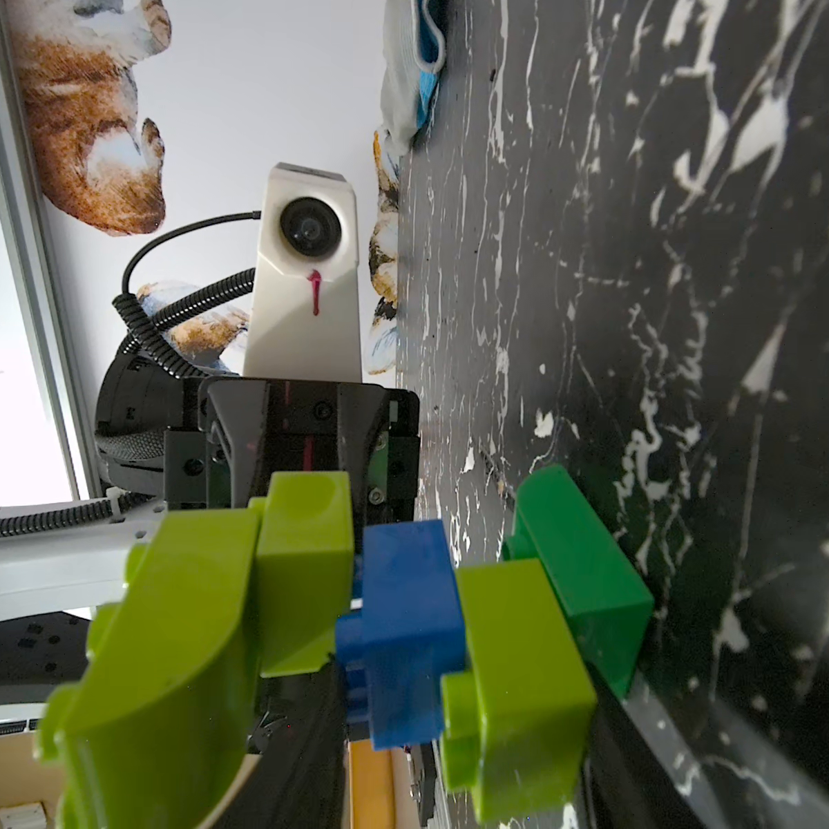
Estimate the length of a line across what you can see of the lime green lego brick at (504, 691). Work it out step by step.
Real size: about 2.4 cm
Edges: (441, 691), (594, 693)
Apparent size = sqrt((594 - 441)^2 + (693 - 691)^2) = 153 px
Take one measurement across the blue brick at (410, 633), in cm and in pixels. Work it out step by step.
Real size: about 2.1 cm
Edges: (335, 641), (463, 629)
Apparent size = sqrt((463 - 335)^2 + (641 - 629)^2) = 129 px
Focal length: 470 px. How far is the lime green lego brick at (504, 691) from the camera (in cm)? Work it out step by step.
Depth = focal length * real size / apparent size = 470 * 2.4 / 153 = 7.4 cm
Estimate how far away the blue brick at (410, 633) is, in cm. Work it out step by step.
Depth = focal length * real size / apparent size = 470 * 2.1 / 129 = 7.7 cm
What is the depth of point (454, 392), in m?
0.238
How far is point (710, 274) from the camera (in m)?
0.068
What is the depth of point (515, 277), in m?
0.146
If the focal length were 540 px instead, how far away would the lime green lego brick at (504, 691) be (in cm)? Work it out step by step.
Depth = focal length * real size / apparent size = 540 * 2.4 / 153 = 8.5 cm
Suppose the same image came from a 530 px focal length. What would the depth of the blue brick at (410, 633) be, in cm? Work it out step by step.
Depth = focal length * real size / apparent size = 530 * 2.1 / 129 = 8.6 cm
